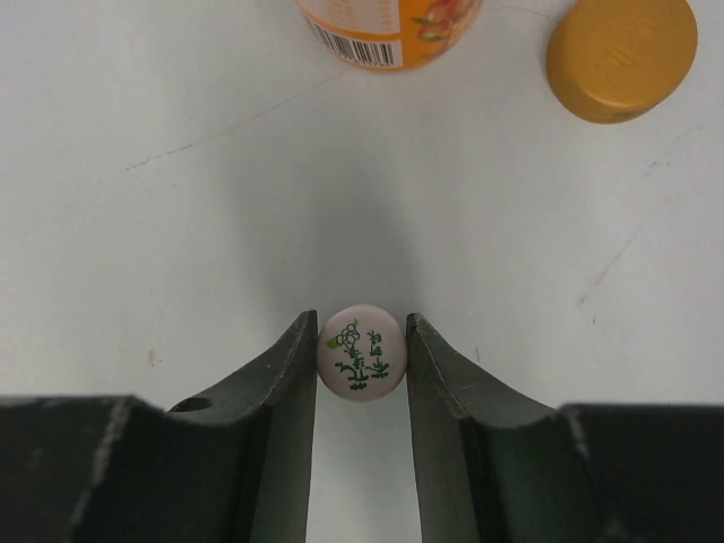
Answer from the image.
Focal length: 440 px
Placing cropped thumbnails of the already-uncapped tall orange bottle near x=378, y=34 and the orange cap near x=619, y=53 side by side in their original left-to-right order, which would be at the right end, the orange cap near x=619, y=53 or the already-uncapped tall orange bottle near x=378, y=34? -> the orange cap
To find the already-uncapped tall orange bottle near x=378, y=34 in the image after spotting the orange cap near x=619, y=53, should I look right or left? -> left
